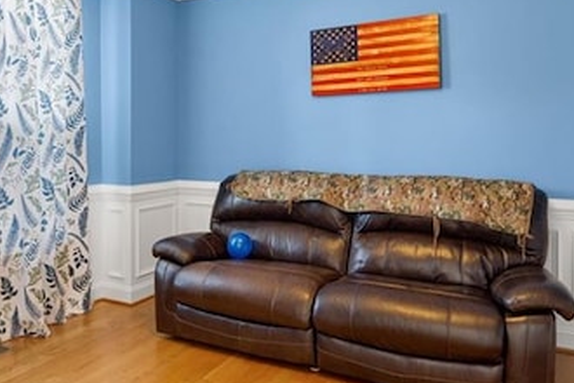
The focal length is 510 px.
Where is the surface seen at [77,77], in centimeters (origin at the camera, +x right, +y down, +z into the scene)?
(-154, -84, 354)

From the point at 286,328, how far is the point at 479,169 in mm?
1627

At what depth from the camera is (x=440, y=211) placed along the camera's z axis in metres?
3.11

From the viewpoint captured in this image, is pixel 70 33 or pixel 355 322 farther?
pixel 70 33

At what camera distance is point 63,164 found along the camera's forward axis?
3.49 m

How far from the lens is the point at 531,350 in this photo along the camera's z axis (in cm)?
238

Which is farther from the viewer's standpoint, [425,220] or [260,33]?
[260,33]

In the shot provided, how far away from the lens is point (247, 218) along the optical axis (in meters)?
3.61

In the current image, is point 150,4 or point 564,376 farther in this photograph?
point 150,4

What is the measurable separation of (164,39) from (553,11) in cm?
284

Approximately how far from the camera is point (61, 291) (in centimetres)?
350

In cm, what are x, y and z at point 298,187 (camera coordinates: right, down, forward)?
(7, -4, 353)

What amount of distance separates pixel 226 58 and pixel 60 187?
167 centimetres

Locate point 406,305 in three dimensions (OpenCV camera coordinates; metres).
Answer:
(0.57, 0.55, 2.57)

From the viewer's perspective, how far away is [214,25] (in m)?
4.13

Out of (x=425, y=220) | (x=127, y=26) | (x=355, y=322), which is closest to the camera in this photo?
(x=355, y=322)

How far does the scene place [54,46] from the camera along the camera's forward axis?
3.36 metres

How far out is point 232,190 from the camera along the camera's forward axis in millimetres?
3722

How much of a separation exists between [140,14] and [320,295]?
2572 millimetres

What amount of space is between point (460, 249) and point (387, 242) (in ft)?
1.35

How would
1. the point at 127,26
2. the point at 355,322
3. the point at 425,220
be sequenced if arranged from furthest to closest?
the point at 127,26, the point at 425,220, the point at 355,322

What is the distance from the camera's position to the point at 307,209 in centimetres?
346

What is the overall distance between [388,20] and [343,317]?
2.07 metres
